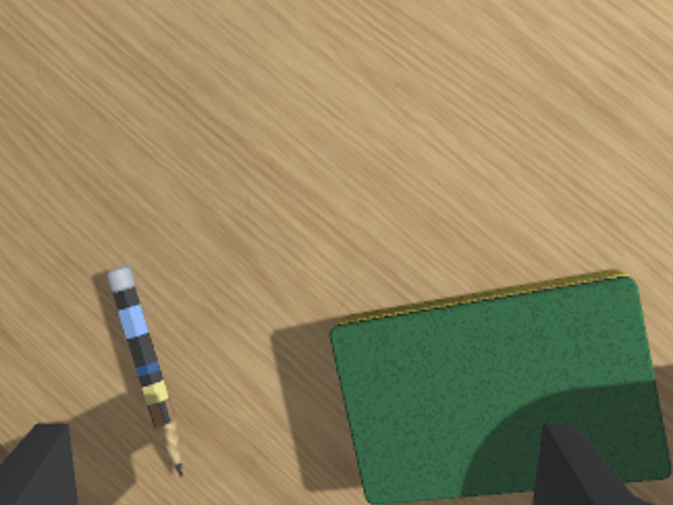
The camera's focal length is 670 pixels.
Work out whether the pencil at 146,360 or the sponge at 497,385 is the more distant one.
the pencil
Is the spot at 570,410 more distant from the camera than 160 mm? Answer yes or no.
yes
How much distance separates the camera from the spot at 412,235? (in mm) No need to be exact.
approximately 258 mm
